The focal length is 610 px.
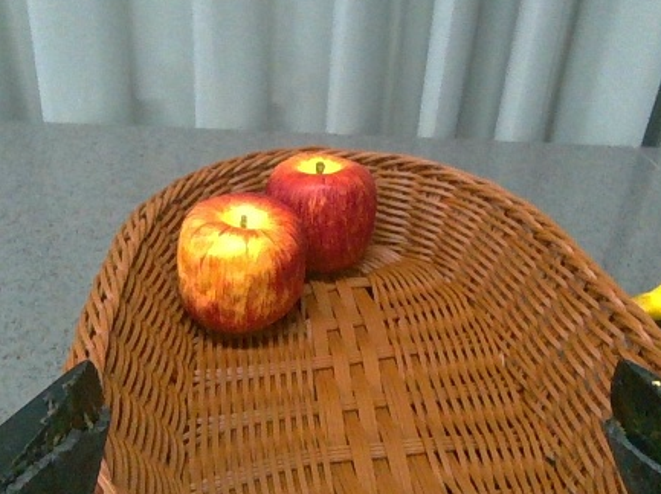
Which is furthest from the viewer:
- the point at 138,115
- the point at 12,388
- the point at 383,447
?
the point at 138,115

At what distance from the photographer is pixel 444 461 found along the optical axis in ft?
0.866

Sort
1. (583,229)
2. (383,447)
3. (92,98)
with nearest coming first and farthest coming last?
(383,447) → (583,229) → (92,98)

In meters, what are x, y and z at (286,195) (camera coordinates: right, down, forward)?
(-0.025, -0.029, 0.344)

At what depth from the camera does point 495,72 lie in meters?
0.661

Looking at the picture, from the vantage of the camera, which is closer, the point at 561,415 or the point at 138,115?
the point at 561,415

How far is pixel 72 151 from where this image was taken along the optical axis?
1.856ft

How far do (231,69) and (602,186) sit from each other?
37.5cm

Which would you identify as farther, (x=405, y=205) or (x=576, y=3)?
(x=576, y=3)

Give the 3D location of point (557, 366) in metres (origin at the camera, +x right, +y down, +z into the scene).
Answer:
(0.107, 0.057, 0.294)

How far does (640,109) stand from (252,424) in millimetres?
573

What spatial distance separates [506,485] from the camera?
255 mm

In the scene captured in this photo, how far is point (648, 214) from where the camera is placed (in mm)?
526

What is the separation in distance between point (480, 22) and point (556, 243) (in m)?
0.379

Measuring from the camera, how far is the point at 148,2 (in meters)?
0.630

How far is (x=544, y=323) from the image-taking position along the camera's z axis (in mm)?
315

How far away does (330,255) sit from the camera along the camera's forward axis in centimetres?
35.4

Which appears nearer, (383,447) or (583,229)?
(383,447)

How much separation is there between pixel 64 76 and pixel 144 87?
89 millimetres

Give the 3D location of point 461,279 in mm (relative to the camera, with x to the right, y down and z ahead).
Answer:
(80, 20, 379)

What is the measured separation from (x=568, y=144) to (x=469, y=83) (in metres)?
0.125

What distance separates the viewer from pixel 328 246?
13.76 inches

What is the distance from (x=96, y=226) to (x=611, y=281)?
13.50 inches
